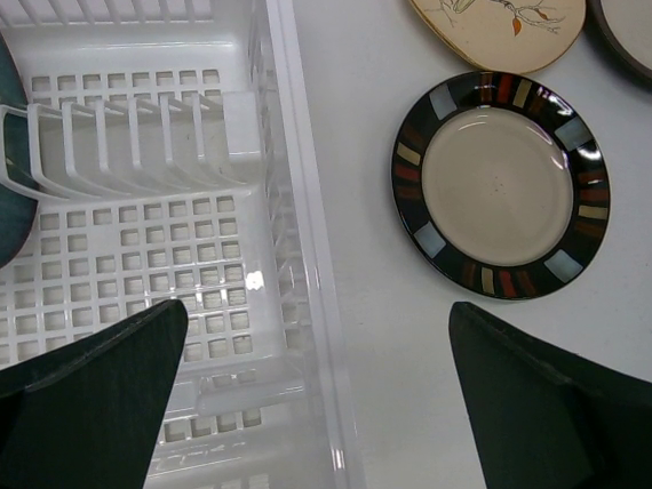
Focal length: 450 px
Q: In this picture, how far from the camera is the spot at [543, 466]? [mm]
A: Approximately 83 millimeters
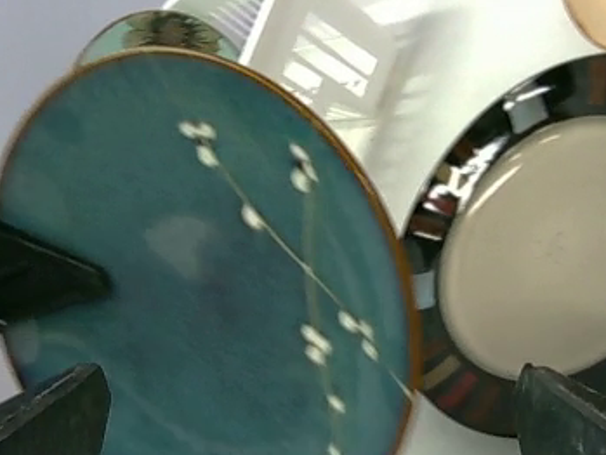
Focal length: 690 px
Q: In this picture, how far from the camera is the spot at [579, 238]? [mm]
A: Approximately 373 millimeters
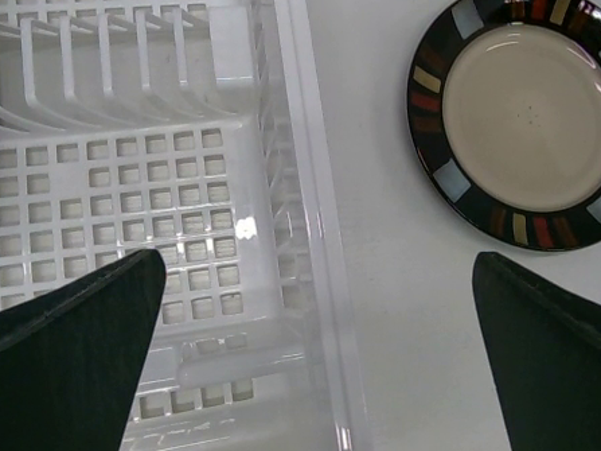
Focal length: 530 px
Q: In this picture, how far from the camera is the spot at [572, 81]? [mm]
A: Approximately 418 millimeters
